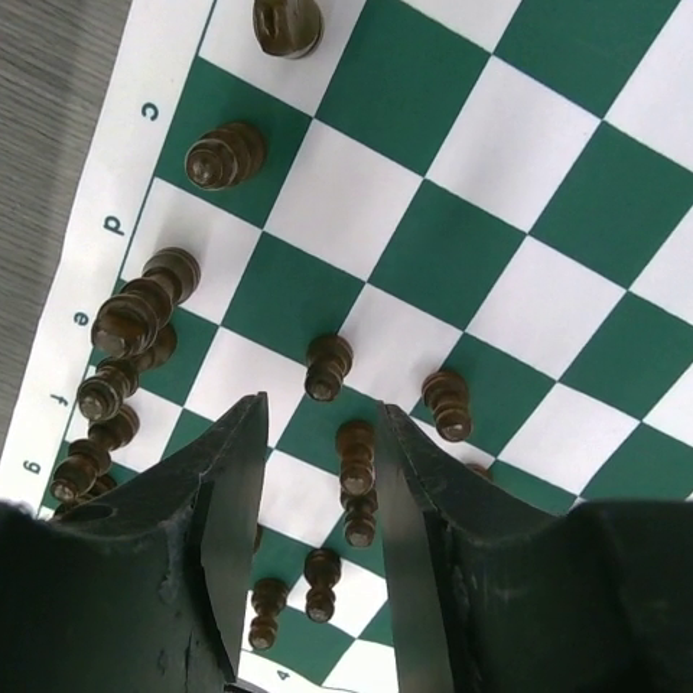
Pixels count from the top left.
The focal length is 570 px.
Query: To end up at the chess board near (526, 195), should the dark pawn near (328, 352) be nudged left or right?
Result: right
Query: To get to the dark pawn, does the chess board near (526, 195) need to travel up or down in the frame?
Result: down
